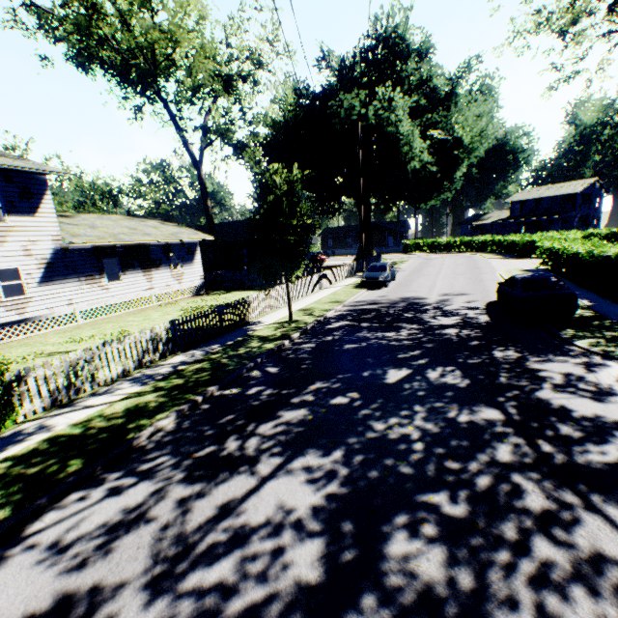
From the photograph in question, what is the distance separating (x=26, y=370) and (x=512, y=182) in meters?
97.2

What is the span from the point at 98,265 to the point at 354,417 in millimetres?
18882

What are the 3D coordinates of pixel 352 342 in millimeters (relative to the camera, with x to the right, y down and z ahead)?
(1615, 1225, 11359)

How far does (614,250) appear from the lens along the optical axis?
602 inches

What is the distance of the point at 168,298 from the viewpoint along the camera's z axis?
24969 mm

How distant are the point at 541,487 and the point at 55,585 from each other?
650cm

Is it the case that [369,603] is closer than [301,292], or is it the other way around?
[369,603]

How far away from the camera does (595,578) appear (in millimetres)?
3305

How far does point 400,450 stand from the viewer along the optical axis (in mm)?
5504

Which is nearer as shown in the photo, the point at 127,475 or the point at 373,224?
the point at 127,475

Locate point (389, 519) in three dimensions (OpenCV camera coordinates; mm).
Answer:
(1094, 2849, 4191)

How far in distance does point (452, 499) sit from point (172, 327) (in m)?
10.0

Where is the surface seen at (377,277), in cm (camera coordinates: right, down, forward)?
(484, -223, 2195)

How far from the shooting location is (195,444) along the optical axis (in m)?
6.13

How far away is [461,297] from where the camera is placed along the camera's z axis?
1728 centimetres

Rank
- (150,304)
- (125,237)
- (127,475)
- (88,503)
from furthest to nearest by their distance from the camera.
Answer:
(150,304) → (125,237) → (127,475) → (88,503)

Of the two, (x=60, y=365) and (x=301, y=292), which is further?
(x=301, y=292)

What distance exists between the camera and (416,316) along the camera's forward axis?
14.2m

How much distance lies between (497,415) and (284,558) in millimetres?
4910

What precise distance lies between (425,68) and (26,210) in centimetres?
4339

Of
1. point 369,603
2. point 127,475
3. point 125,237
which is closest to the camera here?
point 369,603

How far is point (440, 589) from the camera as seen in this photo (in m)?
3.32

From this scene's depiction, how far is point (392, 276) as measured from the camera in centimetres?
2391
